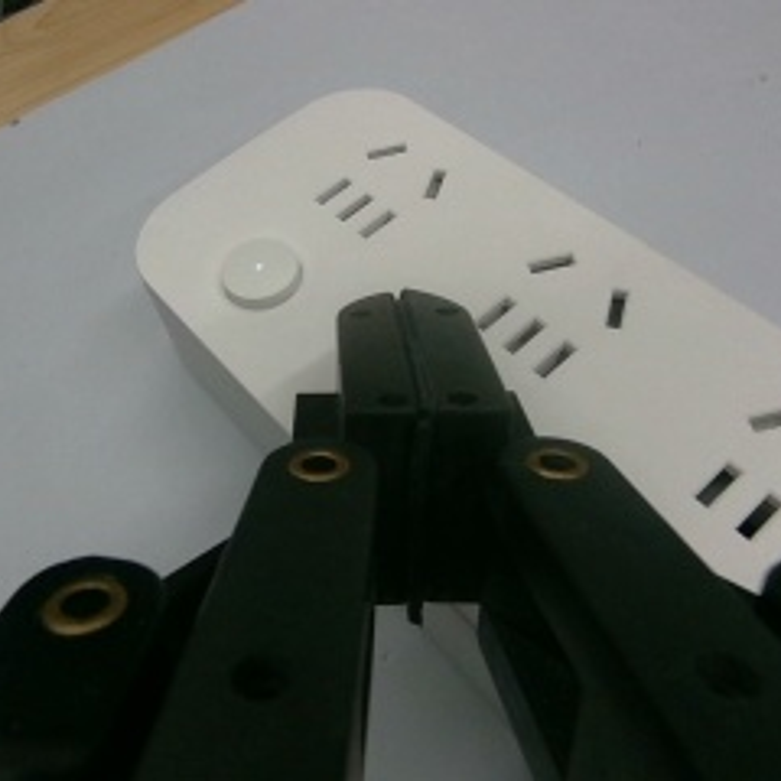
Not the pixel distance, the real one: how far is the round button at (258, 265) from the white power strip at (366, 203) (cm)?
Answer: I'd say 2.5cm.
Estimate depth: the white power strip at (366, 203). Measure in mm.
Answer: That's 136mm.
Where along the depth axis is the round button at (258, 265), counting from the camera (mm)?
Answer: Roughly 127mm.
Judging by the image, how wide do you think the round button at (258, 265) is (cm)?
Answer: 1.4cm wide.
